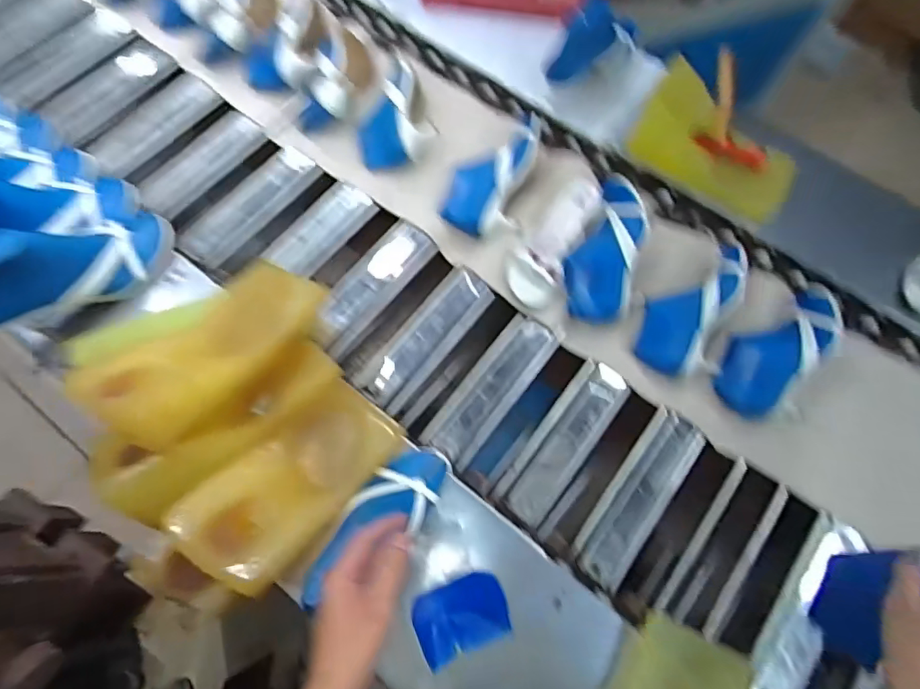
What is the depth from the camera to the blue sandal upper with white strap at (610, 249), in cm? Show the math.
Opposite edges: (624, 178), (586, 322)
Physical size parallel to the image plane ≈ 23.9 cm
Apparent size = √((624 - 586)² + (322 - 178)²) = 149 px
Focal length ≈ 520 px
Depth = focal length × physical size / apparent size = 520 × 23.9 / 149 = 83.4 cm
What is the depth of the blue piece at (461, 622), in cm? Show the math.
Opposite edges: (417, 639), (504, 593)
Physical size parallel to the image plane ≈ 12.4 cm
Apparent size = √((504 - 417)² + (639 - 593)²) = 98 px
Depth = focal length × physical size / apparent size = 520 × 12.4 / 98 = 65.8 cm
